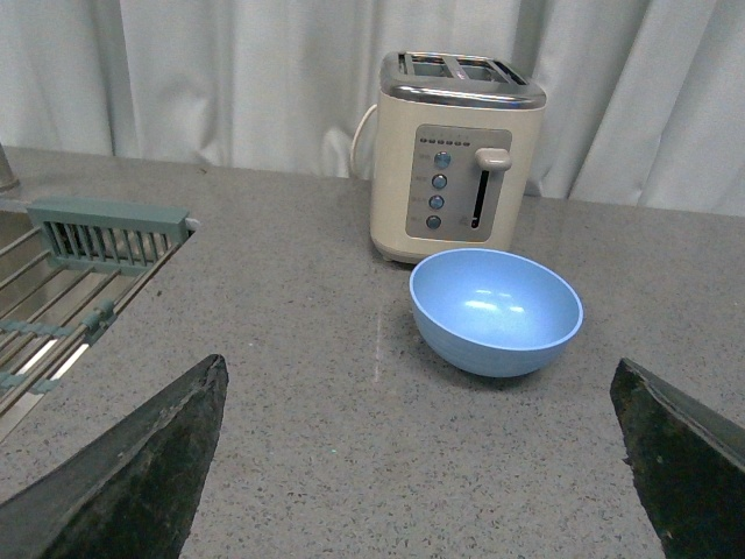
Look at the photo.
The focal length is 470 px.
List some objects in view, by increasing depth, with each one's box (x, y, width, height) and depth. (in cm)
1. cream toaster: [370, 52, 176, 210]; 40.5 cm
2. blue bowl: [410, 248, 173, 129]; 42.3 cm
3. white curtain: [0, 0, 745, 215]; 59.3 cm
4. dish rack: [0, 197, 191, 220]; 60.8 cm

